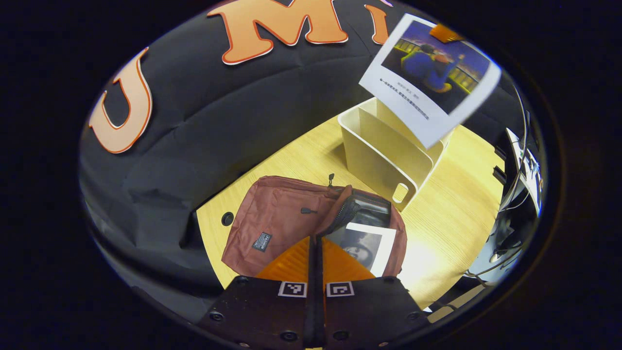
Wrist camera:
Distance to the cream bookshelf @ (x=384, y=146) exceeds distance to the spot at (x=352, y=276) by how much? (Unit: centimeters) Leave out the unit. 29.8
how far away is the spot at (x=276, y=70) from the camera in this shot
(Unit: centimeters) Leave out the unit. 29.0
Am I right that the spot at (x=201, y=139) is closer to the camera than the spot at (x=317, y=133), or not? Yes.
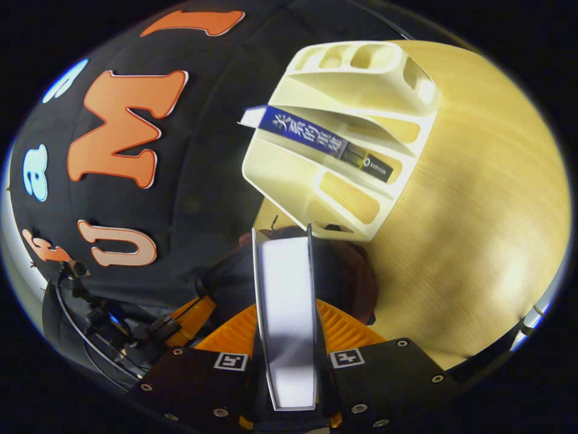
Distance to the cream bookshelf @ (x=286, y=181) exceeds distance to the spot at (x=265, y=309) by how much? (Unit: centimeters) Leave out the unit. 29.2
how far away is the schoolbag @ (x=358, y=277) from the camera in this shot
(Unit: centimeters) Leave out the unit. 27.0
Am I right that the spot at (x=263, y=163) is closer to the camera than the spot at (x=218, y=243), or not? Yes.
